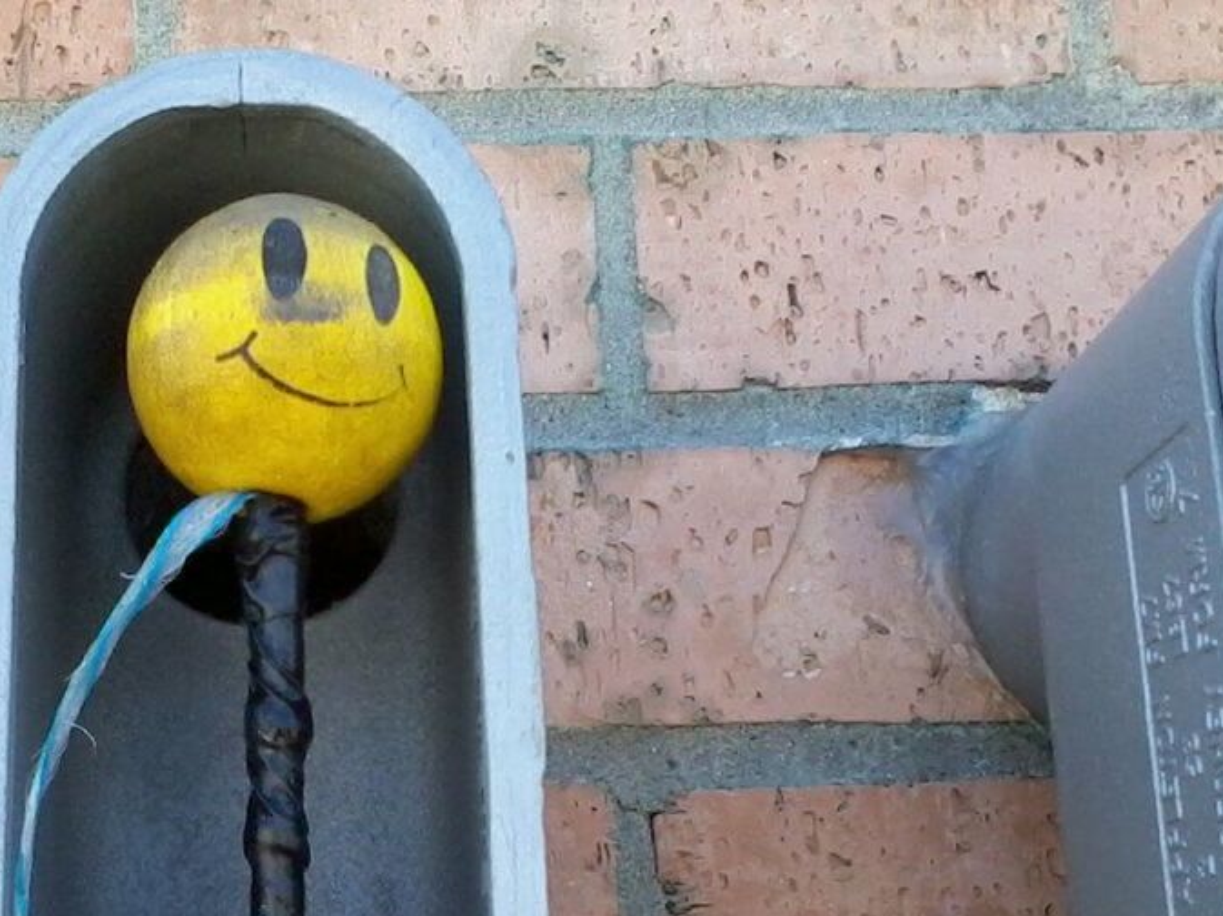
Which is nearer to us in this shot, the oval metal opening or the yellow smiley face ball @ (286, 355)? The closer one is the yellow smiley face ball.
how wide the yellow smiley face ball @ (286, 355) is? It measures about 53 mm.
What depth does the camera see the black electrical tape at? That's 471 mm.
